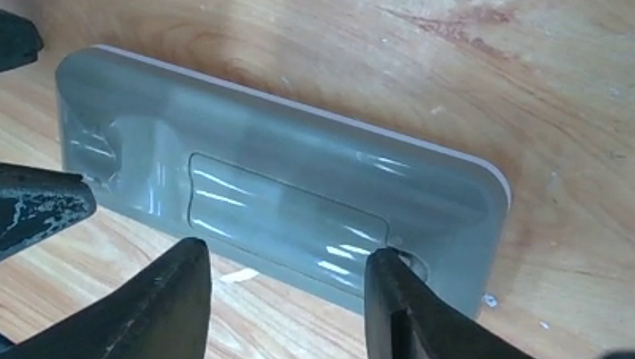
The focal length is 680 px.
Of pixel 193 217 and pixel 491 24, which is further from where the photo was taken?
pixel 193 217

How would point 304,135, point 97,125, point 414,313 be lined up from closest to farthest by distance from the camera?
point 414,313 < point 304,135 < point 97,125

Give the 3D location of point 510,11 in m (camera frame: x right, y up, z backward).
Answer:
(0.041, 0.036, -0.146)

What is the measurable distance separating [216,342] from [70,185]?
8.9cm

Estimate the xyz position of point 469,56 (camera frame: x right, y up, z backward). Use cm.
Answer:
(3.4, 2.8, -15.4)

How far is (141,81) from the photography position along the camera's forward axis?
0.588ft

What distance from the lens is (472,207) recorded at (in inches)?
5.84

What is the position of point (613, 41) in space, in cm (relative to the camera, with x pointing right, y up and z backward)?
(6.0, 2.8, -13.8)

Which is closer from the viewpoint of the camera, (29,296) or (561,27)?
(561,27)

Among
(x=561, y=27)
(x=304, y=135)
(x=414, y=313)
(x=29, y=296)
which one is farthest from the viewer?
(x=29, y=296)

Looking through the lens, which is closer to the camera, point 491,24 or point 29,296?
point 491,24

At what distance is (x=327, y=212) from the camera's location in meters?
0.16

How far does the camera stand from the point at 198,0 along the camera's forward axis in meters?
0.18

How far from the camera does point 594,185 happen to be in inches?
5.98

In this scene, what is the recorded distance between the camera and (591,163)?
0.494 feet

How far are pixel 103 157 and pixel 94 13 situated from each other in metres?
0.04

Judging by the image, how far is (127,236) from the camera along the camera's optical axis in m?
0.24

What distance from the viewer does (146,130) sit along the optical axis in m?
0.18

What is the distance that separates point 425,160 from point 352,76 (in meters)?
0.03

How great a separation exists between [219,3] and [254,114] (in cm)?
3.4

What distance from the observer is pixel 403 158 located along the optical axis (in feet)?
0.51

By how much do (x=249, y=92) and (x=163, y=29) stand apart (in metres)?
0.04
